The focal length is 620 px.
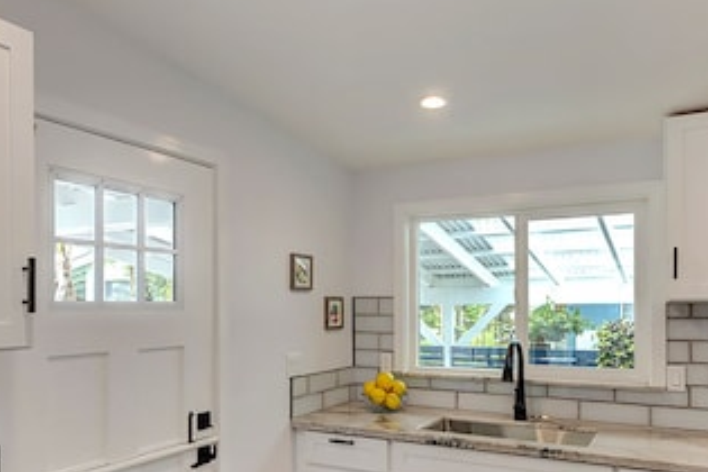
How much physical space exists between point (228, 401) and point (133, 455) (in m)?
0.49

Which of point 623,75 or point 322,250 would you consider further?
point 322,250

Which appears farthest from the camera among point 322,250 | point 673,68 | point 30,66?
point 322,250

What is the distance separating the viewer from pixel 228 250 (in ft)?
8.26

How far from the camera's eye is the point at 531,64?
7.40 feet

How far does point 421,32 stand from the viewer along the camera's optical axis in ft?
6.70

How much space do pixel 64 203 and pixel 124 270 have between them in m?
0.31

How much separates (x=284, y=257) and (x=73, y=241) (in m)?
1.15

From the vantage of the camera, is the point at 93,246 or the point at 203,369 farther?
the point at 203,369

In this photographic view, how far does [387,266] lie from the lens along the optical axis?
349 cm

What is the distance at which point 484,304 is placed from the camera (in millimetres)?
3322

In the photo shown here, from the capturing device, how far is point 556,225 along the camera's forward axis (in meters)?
3.20

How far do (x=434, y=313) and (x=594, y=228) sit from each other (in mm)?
915

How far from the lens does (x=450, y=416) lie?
3106mm

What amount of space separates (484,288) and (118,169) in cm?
200

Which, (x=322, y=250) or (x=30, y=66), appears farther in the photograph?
(x=322, y=250)

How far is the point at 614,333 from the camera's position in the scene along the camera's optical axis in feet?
9.83

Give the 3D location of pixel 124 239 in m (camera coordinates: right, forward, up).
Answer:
(-0.78, 2.11, -0.02)

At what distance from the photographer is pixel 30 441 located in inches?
67.1

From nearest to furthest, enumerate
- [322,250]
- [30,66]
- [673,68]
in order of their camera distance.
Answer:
[30,66], [673,68], [322,250]

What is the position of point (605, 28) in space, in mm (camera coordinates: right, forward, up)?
(746, 1999, 605)

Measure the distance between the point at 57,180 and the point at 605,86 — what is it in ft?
6.35

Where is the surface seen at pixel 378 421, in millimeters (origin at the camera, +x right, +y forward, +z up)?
(113, 2922, -901)
